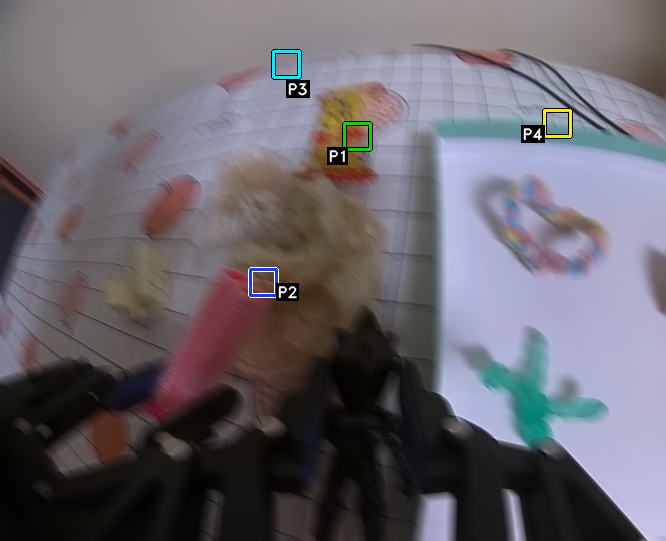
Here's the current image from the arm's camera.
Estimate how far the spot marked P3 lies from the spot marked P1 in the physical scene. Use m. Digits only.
0.222
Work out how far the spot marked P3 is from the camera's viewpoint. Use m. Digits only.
0.321
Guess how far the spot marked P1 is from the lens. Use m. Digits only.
0.193
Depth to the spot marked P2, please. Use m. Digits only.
0.156
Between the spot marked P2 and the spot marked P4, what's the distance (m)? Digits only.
0.251
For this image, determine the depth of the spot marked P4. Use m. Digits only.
0.184
